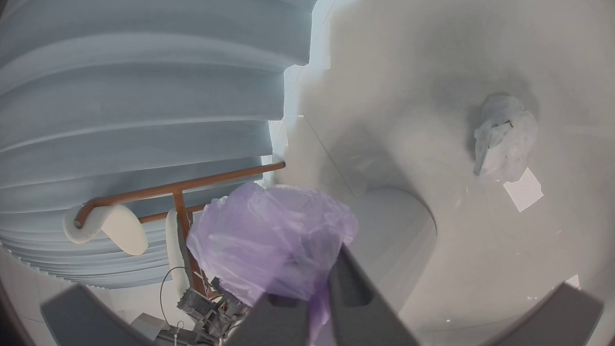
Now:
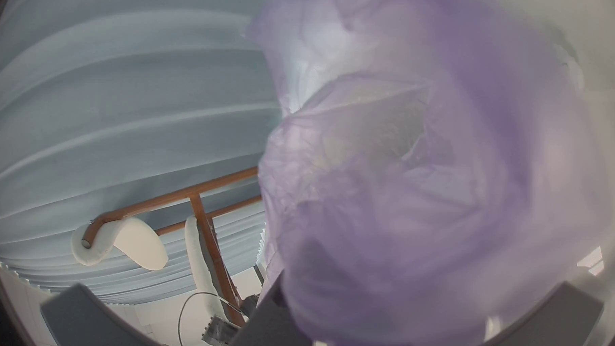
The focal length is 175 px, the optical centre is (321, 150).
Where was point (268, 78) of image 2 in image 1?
[253, 95]
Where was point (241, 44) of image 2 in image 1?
[230, 63]
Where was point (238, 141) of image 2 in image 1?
[221, 147]
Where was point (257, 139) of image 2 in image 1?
[239, 147]
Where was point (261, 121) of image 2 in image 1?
[245, 131]
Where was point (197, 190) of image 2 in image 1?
[181, 186]
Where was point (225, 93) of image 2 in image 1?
[212, 106]
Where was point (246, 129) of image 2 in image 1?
[230, 137]
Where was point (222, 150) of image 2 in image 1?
[206, 154]
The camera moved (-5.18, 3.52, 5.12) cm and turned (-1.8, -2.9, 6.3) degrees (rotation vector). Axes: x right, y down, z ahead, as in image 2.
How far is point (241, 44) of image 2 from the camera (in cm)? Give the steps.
Match in image 1: (230, 63)
Lens distortion: too large to triangulate
Depth: about 35.7 cm
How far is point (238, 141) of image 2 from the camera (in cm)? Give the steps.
Match in image 1: (221, 147)
Lens distortion: too large to triangulate
Depth: about 49.5 cm
